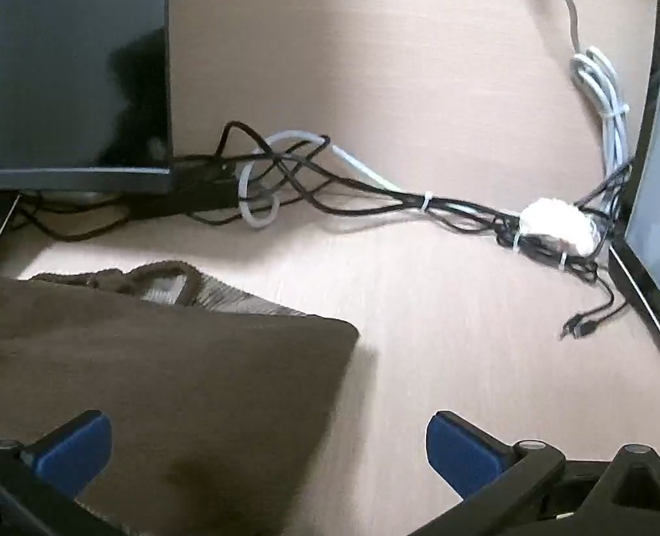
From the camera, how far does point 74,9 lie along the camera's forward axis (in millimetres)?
247

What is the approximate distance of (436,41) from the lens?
406mm

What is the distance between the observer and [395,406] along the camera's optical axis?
0.25 meters

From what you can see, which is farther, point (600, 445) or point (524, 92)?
point (524, 92)

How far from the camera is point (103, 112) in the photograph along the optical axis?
0.28 m

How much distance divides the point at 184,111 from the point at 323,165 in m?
0.15

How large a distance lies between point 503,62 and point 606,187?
145 mm

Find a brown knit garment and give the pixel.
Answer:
(156, 373)

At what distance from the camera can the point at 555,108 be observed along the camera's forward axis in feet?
1.34

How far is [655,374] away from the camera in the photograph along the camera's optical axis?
264 mm

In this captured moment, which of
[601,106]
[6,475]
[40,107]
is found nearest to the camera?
[6,475]

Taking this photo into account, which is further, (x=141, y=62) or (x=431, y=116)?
(x=431, y=116)

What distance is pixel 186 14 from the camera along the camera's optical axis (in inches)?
16.65

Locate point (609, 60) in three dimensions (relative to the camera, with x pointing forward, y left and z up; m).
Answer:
(0.353, -0.252, 0.184)

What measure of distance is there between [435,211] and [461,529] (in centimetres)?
39.9

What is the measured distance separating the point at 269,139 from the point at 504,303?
26.9 centimetres

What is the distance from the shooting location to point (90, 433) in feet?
0.32

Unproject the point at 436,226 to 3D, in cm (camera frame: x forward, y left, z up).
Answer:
(41.7, -9.3, 3.6)
